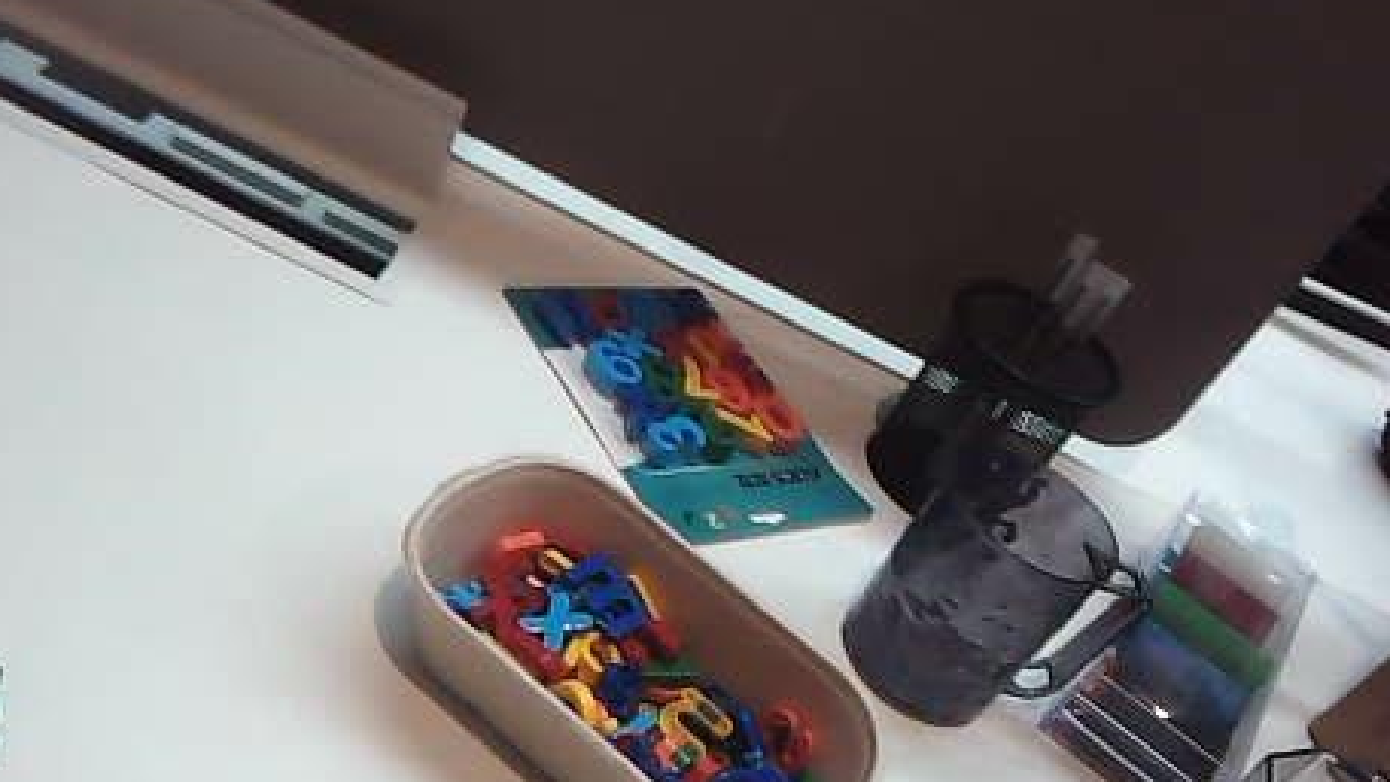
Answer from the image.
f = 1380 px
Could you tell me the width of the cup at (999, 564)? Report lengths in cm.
11.8
